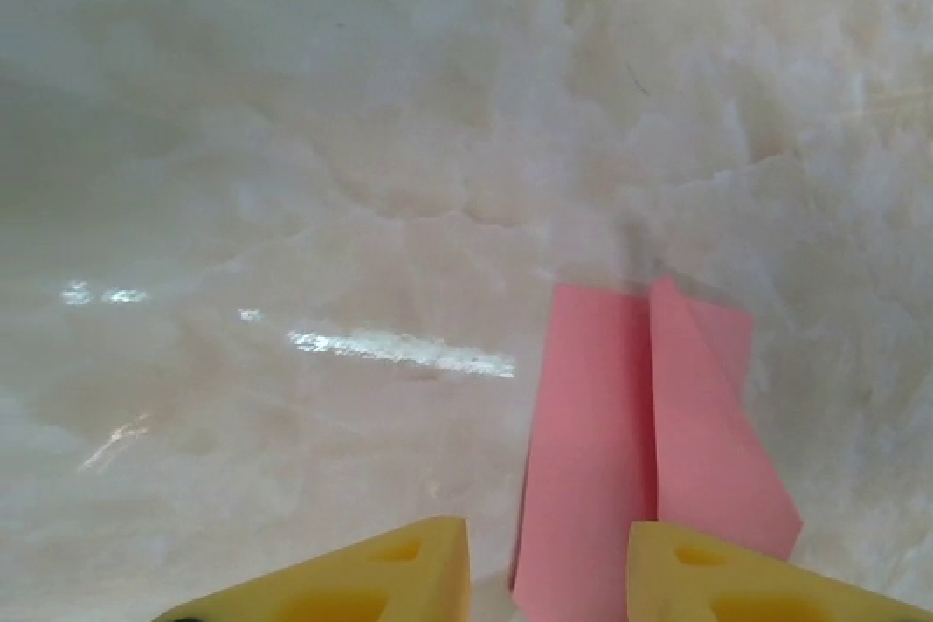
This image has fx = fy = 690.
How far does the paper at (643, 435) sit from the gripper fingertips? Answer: approx 15 cm
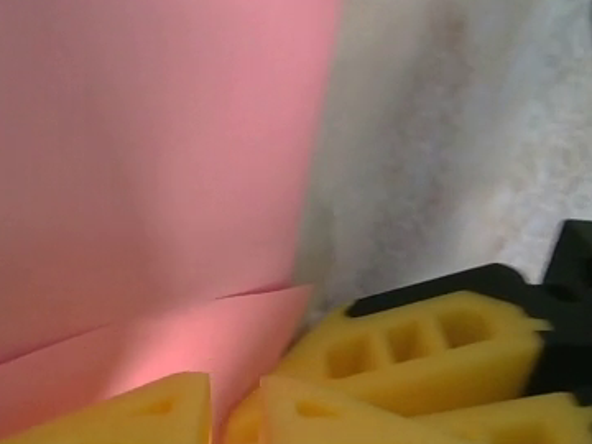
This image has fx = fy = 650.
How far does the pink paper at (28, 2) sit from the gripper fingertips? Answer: approx 6 cm
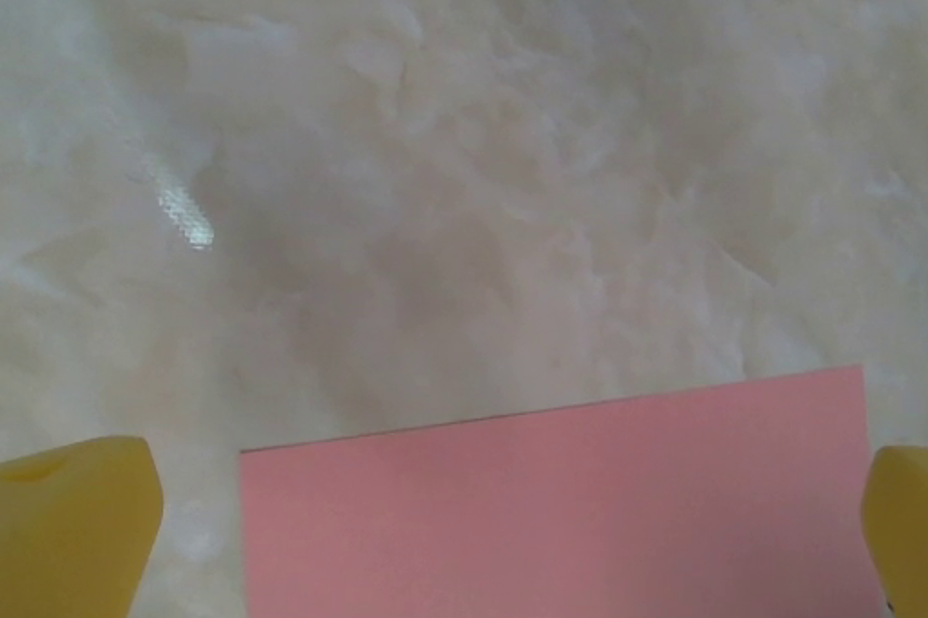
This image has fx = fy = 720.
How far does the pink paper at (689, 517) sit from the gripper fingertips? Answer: approx 14 cm
